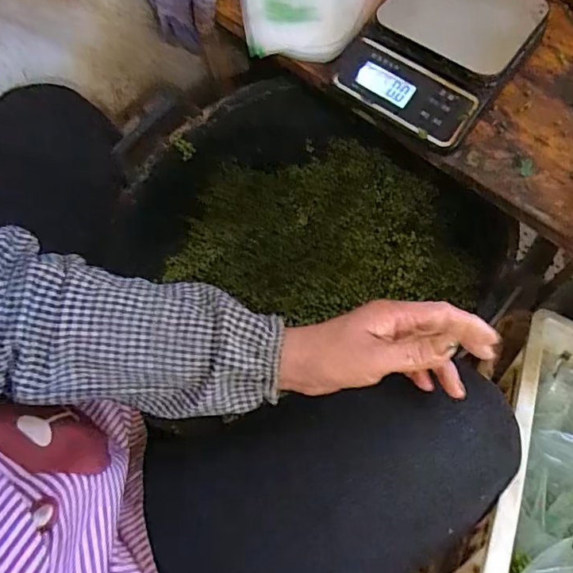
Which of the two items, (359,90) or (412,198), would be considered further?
(412,198)

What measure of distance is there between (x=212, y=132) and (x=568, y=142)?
46.7cm

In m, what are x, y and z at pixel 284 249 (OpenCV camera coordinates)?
(0.001, -0.055, 0.724)

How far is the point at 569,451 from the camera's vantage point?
18.24 inches

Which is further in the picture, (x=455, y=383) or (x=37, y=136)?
(x=37, y=136)

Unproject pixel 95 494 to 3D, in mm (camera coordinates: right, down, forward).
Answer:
(-121, 133, 368)

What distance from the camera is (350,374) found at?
0.328 meters

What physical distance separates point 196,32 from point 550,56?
0.414 meters

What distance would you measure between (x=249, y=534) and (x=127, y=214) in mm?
473

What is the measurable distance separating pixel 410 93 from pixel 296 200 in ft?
0.887

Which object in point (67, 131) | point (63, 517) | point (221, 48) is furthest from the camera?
point (221, 48)

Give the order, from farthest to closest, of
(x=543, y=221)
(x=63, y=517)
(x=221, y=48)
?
(x=221, y=48) > (x=543, y=221) > (x=63, y=517)

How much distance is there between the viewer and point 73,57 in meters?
0.640

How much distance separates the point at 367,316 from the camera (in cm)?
33.8

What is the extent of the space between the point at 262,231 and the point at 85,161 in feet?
0.772

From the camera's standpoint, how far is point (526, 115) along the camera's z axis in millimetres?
495

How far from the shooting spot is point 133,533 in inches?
15.64

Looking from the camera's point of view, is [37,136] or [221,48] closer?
[37,136]

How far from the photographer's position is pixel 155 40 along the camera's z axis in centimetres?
67.9

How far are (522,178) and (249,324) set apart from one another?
1.014 feet

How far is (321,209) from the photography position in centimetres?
71.4

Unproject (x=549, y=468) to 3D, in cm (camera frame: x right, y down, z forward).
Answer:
(23.6, 16.1, 44.2)

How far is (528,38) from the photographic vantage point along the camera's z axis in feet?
1.569
